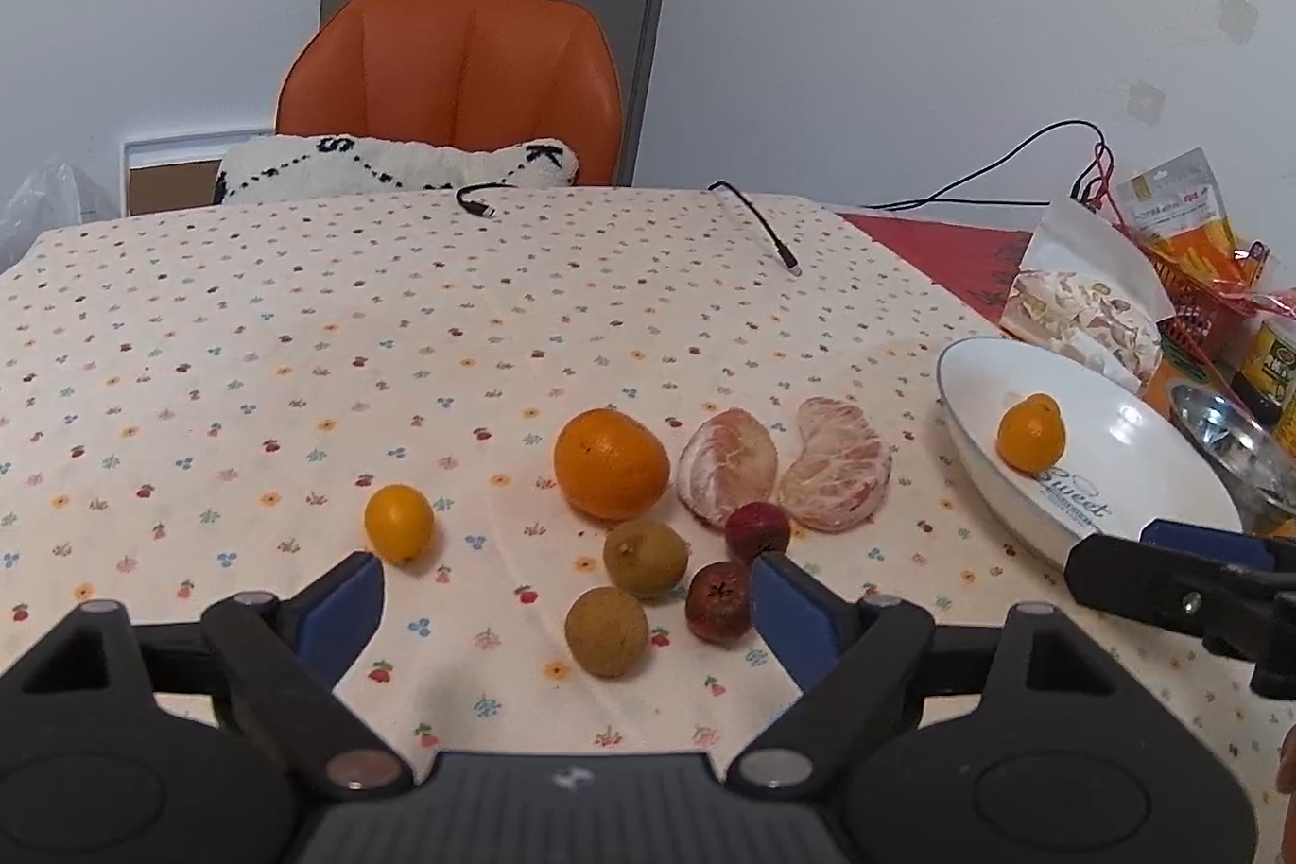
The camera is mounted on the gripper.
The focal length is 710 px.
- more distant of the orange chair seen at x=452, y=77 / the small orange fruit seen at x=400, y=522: the orange chair
